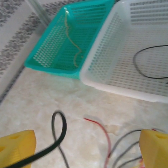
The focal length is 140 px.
**Question:** Fingertips to the white basket at [126, 90]: how far?
**Answer:** Roughly 23.7 centimeters

